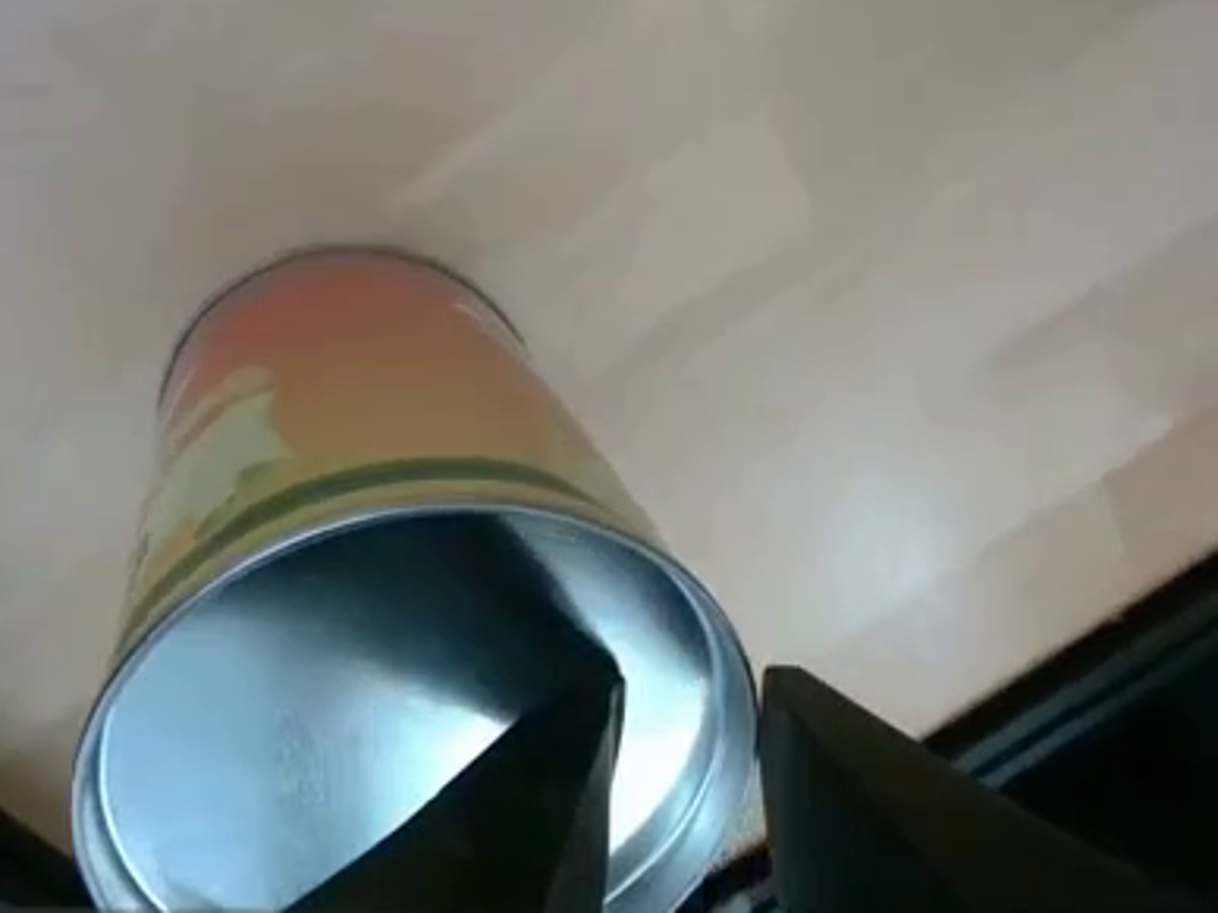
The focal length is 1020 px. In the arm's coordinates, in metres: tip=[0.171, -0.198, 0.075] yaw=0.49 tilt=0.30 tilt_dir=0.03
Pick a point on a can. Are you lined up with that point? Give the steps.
Can: pixel (397, 544)
Where the gripper would land: (677, 704)
Offset right in the picture ≈ -0.027 m
Offset up in the picture ≈ 0.021 m
Picture right, in the arm's axes = (cos(yaw), sin(yaw)) = (cos(0.49), sin(0.49)) = (0.882, 0.471)
Picture up, in the arm's axes = (-sin(yaw), cos(yaw)) = (-0.471, 0.882)
Move = offset right × picture right + offset up × picture up = -0.027 × (0.882, 0.471) + 0.021 × (-0.471, 0.882) = (-0.034, 0.006) m
Target = tip + move = (0.171, -0.198) + (-0.034, 0.006) = (0.137, -0.192) m
Distance to move = √((-0.034)² + 0.006²) = 0.035 m
Lined up (within 0.02 m)? 0.035 ≥ 0.02, so no
